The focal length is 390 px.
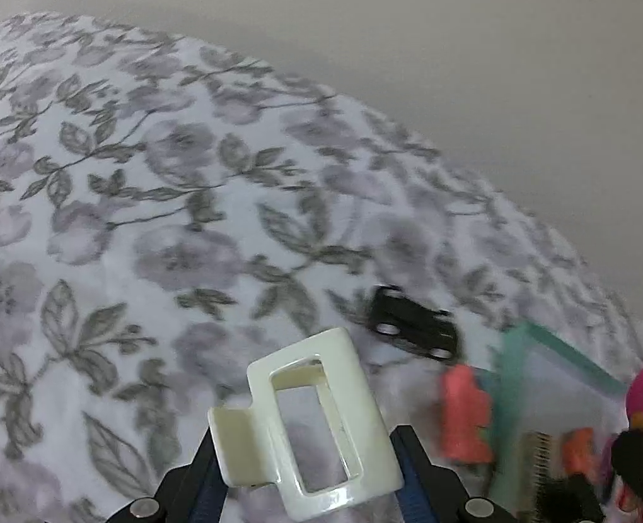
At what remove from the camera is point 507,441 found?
0.22 m

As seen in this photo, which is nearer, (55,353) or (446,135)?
(55,353)

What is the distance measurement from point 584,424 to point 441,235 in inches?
9.07

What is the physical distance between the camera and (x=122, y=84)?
33.7 centimetres

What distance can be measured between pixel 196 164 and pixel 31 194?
138 mm

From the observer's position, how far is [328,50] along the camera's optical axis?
0.41 metres

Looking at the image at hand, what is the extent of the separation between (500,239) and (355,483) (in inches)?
13.74

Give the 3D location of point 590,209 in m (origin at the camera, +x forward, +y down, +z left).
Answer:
(0.407, -0.084, -0.339)

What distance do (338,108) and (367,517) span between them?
1.256 feet

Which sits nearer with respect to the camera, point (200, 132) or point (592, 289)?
point (200, 132)

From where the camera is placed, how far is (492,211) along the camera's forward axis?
15.63 inches

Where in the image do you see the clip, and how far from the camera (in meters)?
(309, 426), 0.216 meters

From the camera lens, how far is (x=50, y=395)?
0.17m

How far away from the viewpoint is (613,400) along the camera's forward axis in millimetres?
315

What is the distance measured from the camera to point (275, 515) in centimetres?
18.0

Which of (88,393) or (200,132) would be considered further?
(200,132)

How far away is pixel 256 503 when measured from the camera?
0.593 feet

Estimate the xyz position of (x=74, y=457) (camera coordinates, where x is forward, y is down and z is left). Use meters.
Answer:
(0.160, 0.101, 0.137)
